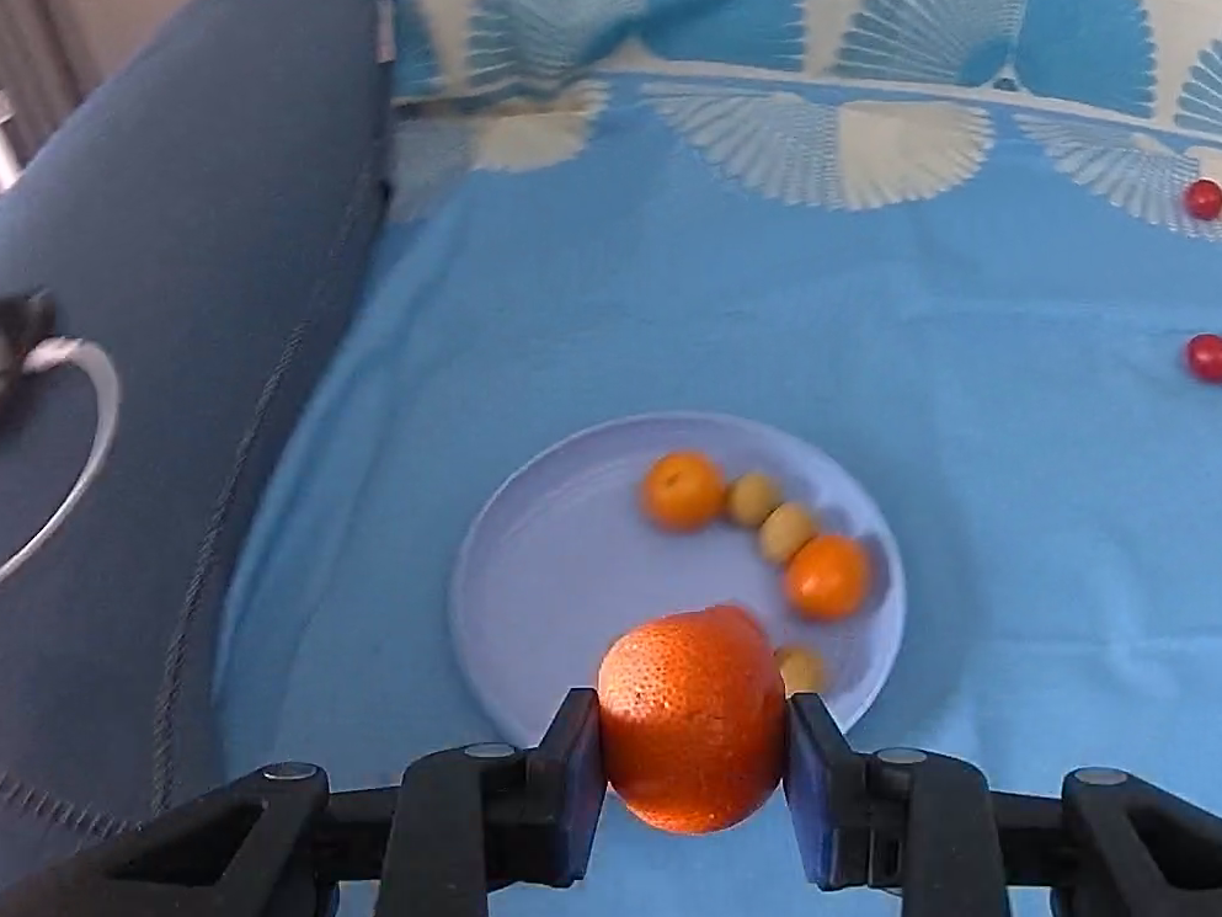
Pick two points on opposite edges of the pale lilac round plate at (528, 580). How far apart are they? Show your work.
True span ≈ 20.0 cm
Edges: (449, 588), (901, 557)
Span in the image = √((901 − 449)² + (588 − 557)²) = 453 px
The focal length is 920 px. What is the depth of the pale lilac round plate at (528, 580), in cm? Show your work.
Depth = focal length × true span / span in the image = 920 × 20.0 / 453 = 40.6 cm
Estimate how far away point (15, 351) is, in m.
0.286
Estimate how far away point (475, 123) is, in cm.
64.1
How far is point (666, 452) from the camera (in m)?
0.451
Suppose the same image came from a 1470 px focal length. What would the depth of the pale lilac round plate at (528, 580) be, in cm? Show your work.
Depth = focal length × true span / span in the image = 1470 × 20.0 / 453 = 64.9 cm
